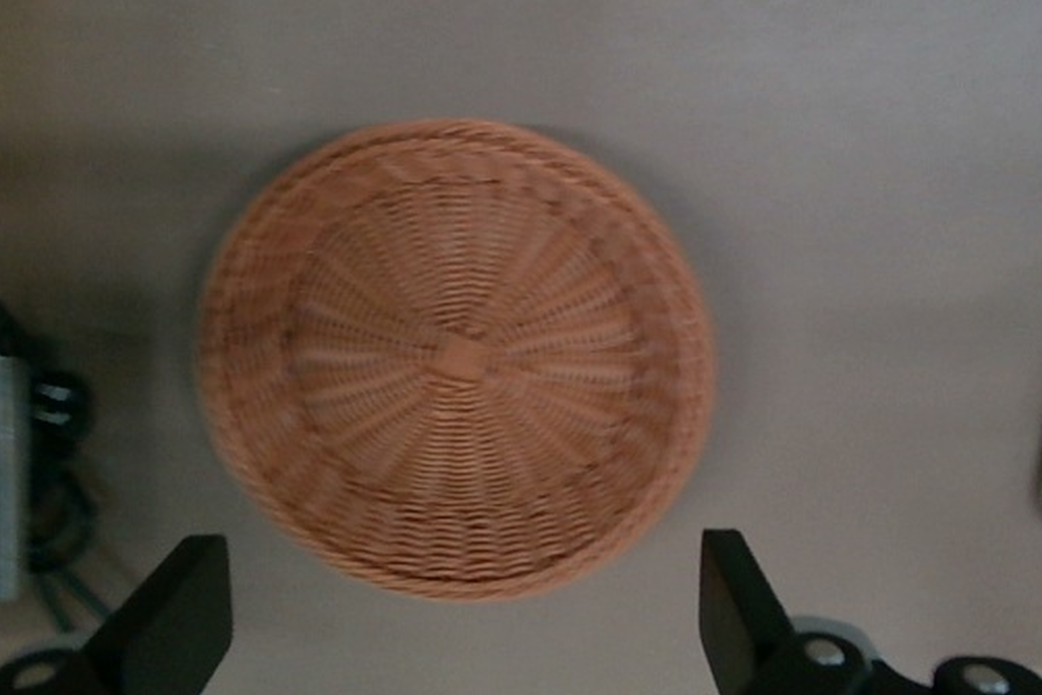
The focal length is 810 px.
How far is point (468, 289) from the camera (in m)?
0.490
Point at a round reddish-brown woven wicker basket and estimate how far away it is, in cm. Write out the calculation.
Position in the image: (457, 351)
Opposite edges: (200, 359), (713, 359)
Size in the image = 713 - 200 = 513 px
Actual size ~ 29.0 cm
Depth = focal length * actual size / size in the image = 810 * 29.0 / 513 = 45.8 cm
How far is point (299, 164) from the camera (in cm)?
42.9
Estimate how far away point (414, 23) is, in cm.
46.6
